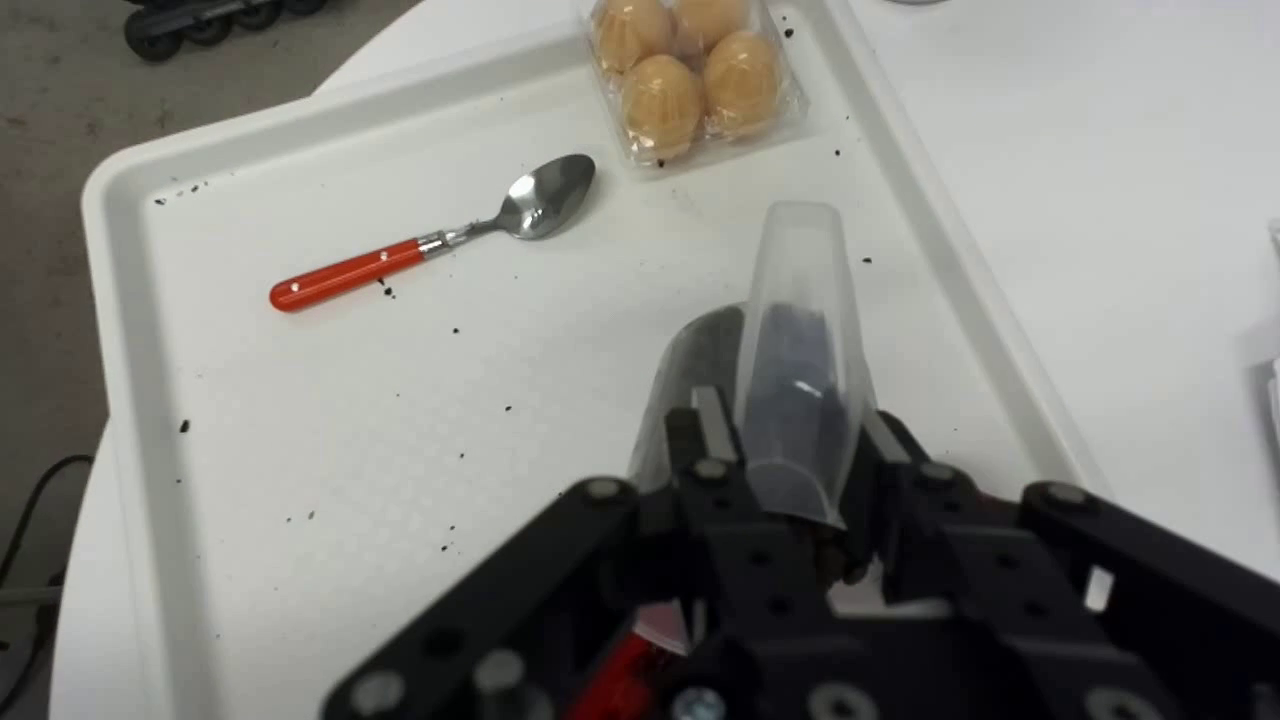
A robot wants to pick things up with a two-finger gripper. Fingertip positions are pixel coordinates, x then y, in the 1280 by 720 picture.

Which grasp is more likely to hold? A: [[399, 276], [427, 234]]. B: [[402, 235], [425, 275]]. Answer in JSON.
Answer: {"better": "B", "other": "slips"}

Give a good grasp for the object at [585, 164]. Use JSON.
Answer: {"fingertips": [[427, 229], [440, 267]]}

